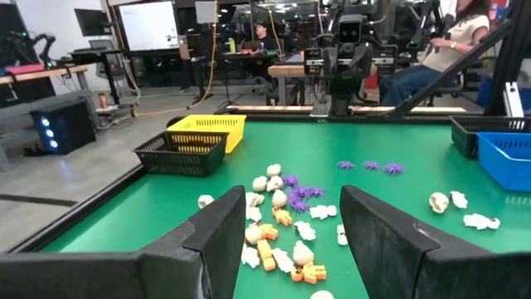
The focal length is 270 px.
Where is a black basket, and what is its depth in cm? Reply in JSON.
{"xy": [177, 153], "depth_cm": 46.1}
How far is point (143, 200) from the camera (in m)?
0.415
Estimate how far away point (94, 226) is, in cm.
36.0
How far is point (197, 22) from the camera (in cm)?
358.8
